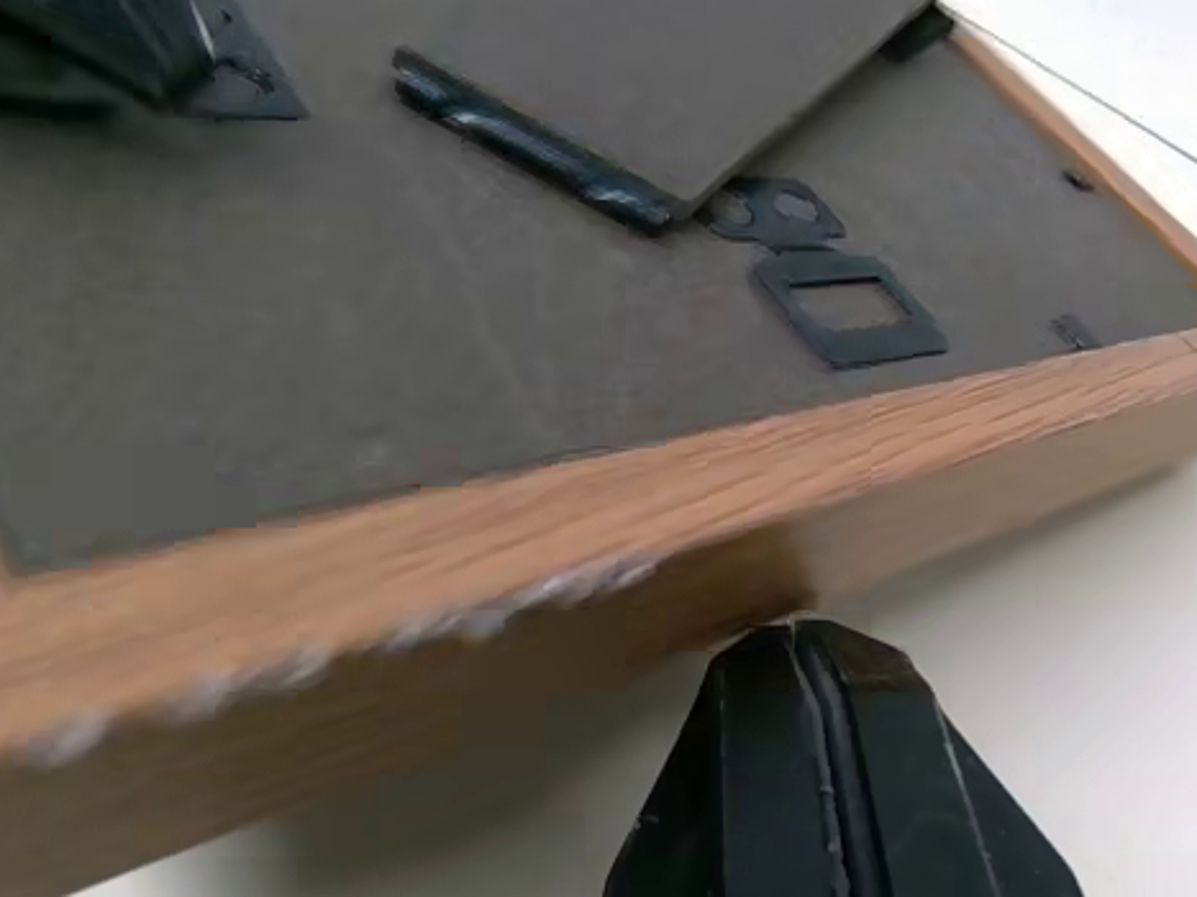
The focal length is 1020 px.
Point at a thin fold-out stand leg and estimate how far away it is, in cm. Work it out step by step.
Location: (531, 142)
Opposite edges: (395, 70), (675, 224)
Span in pixels = √((675 - 395)² + (224 - 70)²) = 320 px
Actual span ≈ 3.4 cm
Depth = focal length × actual span / span in pixels = 1020 × 3.4 / 320 = 10.8 cm
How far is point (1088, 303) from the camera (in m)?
0.15
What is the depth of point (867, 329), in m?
0.12
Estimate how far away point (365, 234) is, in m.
0.09
